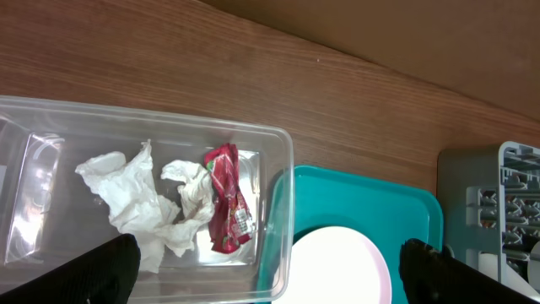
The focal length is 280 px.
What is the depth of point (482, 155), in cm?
42.8
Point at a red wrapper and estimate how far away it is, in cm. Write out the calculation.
Location: (231, 223)
Opposite edges: (219, 148), (234, 251)
Size in the image = sqrt((234 - 219)^2 + (251 - 148)^2) = 104 px
True size: about 13.0 cm
Distance from the camera = focal length * true size / size in the image = 280 * 13.0 / 104 = 35.0 cm
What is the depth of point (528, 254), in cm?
44.7
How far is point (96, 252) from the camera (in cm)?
7.5
